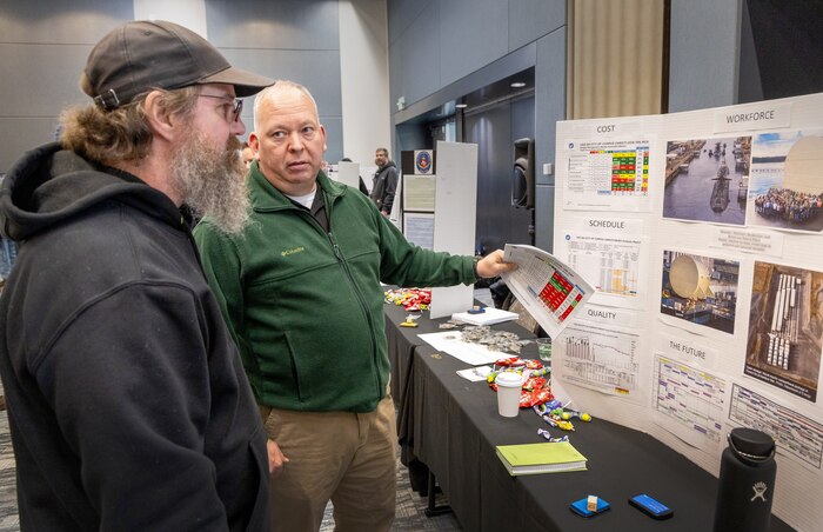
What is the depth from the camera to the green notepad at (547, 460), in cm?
128.4
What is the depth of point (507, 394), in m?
1.539
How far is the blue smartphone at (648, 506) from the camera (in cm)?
110.4
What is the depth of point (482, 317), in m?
2.609
